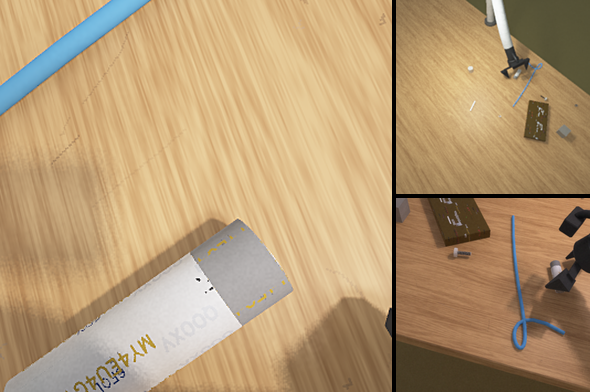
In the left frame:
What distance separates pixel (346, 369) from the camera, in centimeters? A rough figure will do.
11 centimeters.
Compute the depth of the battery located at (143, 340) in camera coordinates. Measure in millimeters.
93 millimeters.
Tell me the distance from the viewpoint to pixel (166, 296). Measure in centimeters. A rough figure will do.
10 centimeters.
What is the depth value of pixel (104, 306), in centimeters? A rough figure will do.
12 centimeters.
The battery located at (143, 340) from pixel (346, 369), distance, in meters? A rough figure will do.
0.05 meters.
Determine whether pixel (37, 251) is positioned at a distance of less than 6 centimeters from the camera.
No.
